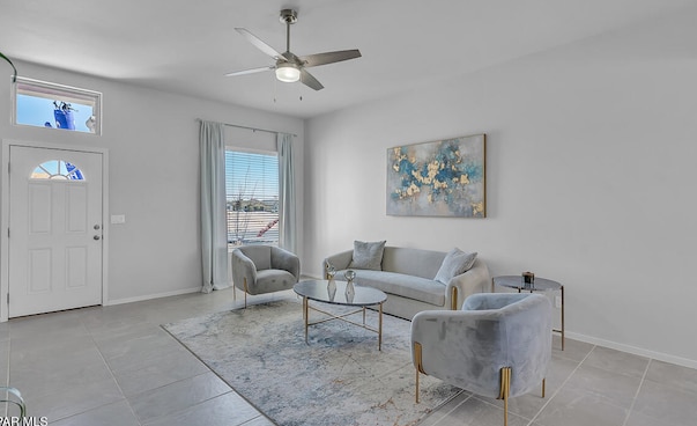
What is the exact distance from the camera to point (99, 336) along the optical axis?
12.4 ft

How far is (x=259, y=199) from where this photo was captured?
6468 millimetres

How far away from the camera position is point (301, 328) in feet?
13.2

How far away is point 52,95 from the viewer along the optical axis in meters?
4.60

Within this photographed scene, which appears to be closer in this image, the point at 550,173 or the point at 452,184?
the point at 550,173

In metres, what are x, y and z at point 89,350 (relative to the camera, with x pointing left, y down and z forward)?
(2.42, 1.28, 3.41)

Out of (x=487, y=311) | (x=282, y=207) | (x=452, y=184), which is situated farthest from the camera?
(x=282, y=207)

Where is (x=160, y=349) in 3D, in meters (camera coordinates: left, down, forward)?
(1.78, 1.28, 3.45)

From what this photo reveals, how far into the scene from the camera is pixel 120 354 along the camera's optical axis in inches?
131

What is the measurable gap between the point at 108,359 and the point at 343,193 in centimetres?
403

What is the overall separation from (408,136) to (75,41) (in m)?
3.99

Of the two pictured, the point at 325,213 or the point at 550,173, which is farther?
the point at 325,213

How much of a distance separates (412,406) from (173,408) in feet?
5.35

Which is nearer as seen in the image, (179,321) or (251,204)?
(179,321)

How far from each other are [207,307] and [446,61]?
4237mm

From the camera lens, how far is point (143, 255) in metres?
5.19

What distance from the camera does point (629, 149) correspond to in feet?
11.4

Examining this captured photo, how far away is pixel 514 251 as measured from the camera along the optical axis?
4.24 metres

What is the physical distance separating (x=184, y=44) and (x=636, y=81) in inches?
174

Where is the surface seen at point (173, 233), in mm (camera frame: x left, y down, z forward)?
(2597, 301, 5457)

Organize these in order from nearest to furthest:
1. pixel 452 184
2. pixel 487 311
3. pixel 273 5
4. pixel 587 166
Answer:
pixel 487 311 < pixel 273 5 < pixel 587 166 < pixel 452 184

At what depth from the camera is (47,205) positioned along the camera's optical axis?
4471mm

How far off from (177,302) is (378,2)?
4.39 m
